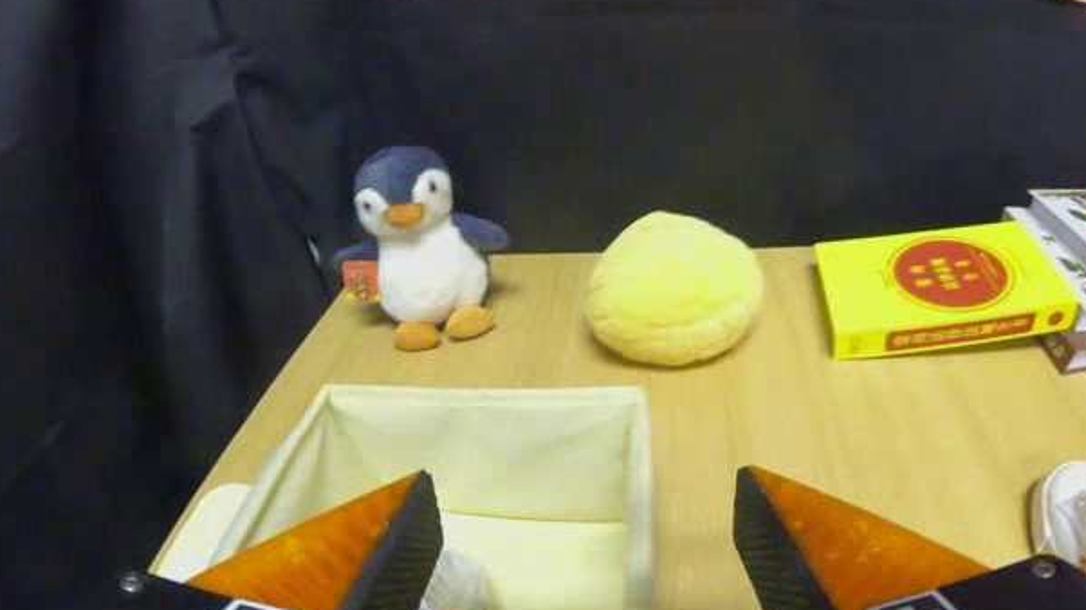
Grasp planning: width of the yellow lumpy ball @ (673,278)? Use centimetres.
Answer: 15.7 centimetres
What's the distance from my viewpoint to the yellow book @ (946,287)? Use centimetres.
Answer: About 53.2 centimetres.
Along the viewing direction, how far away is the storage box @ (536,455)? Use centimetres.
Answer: Approximately 33.0 centimetres.
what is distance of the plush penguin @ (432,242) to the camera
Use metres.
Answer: Close to 0.587 metres.
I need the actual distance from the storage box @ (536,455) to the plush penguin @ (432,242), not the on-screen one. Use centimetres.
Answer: Somewhere around 32.0 centimetres.
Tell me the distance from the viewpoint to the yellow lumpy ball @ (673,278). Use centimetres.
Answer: I'd estimate 51.4 centimetres.
